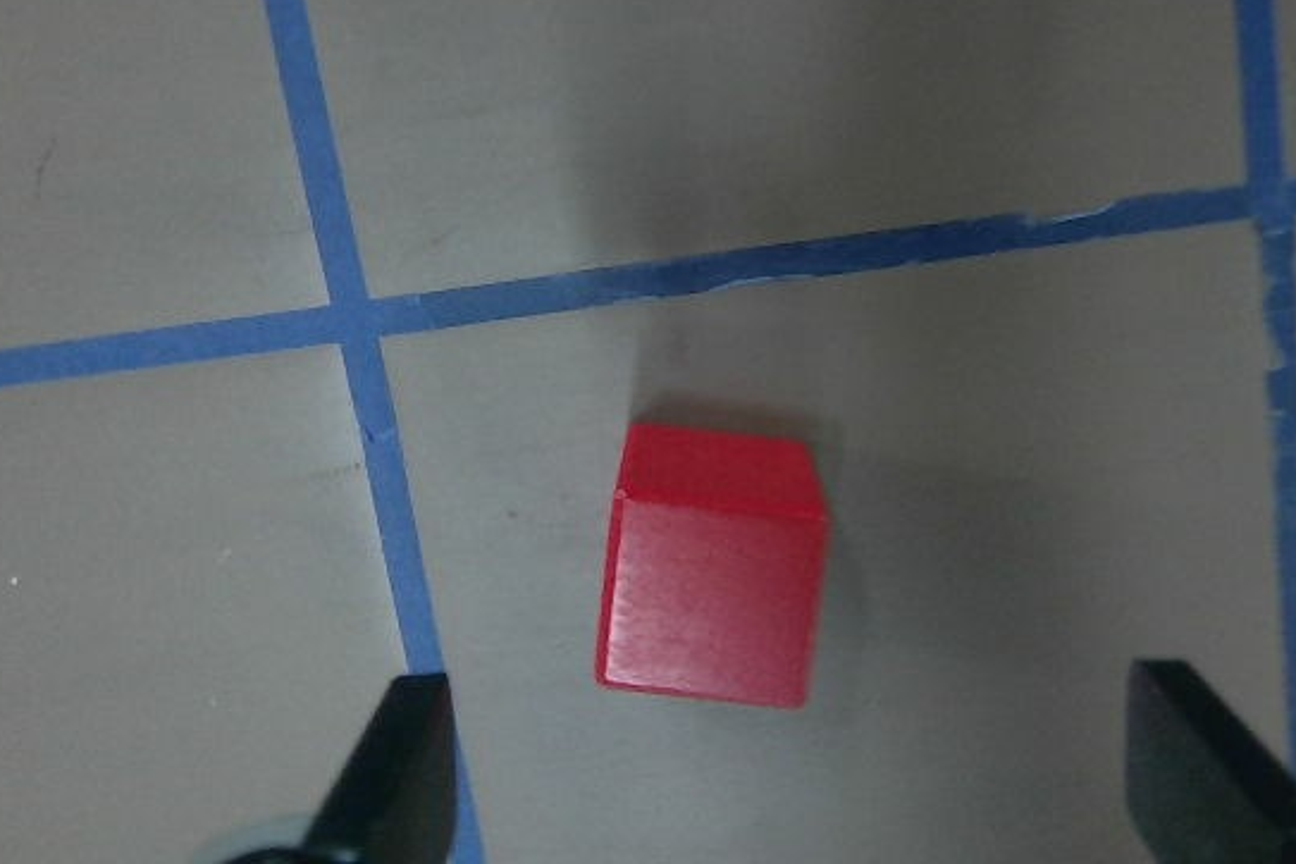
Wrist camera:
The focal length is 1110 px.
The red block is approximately 4.8 cm in width.
